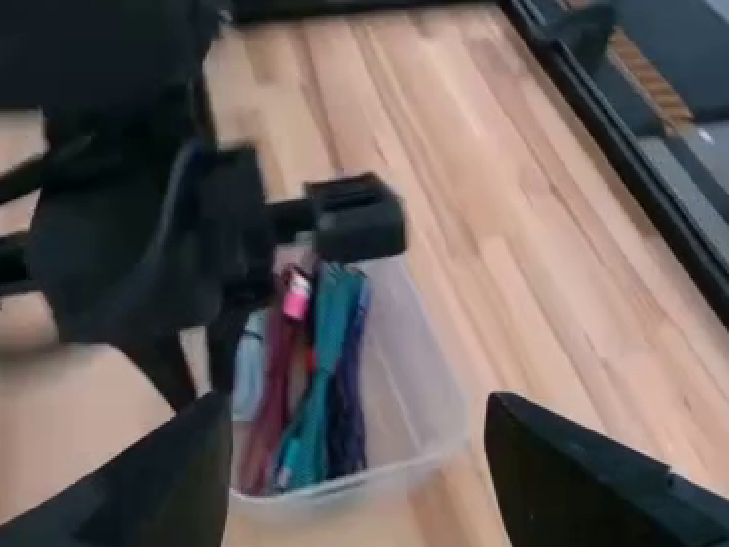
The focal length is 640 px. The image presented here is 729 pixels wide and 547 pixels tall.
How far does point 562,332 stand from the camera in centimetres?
48.4

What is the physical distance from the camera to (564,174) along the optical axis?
1.924 feet

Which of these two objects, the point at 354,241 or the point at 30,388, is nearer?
the point at 354,241

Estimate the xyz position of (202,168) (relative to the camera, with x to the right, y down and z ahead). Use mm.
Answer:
(-52, -34, 205)

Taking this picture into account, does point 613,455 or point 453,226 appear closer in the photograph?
point 613,455

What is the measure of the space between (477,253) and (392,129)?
6.14 inches

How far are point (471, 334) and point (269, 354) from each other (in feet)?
0.493

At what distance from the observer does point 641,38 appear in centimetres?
229.1

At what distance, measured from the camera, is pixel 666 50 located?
2256mm

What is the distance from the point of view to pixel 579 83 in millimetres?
644

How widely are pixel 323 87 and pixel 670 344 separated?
379 mm

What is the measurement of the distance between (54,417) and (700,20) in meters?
2.609

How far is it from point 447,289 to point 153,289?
13.26 inches

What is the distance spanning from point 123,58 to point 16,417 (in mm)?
334

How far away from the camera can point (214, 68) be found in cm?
63.1

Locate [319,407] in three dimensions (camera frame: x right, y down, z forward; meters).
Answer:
(-0.028, 0.082, 0.385)

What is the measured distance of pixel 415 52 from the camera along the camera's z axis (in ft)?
2.222

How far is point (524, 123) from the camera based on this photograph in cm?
62.5

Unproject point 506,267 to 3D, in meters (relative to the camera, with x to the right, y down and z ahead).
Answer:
(0.110, -0.004, 0.515)

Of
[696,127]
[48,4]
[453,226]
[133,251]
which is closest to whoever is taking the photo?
[48,4]

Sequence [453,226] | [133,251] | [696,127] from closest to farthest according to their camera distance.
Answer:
1. [133,251]
2. [453,226]
3. [696,127]

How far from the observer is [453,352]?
462 mm

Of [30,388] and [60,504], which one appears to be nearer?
[60,504]
